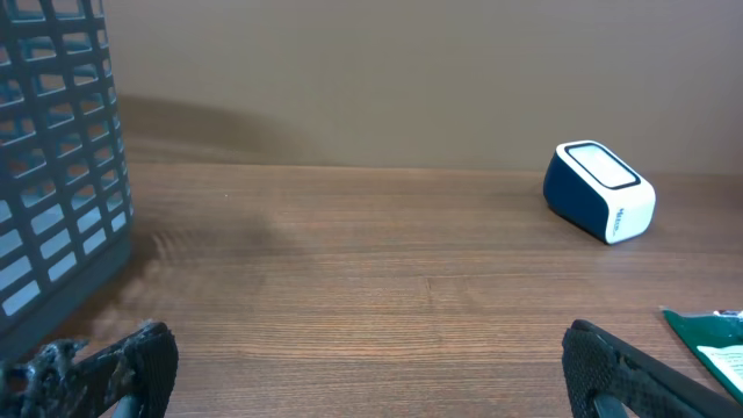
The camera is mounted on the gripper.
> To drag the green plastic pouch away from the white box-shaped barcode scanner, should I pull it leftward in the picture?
no
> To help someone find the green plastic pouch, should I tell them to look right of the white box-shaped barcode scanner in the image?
yes
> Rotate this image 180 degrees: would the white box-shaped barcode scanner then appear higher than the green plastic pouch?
no
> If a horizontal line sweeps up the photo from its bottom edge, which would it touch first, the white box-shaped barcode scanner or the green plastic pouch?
the green plastic pouch
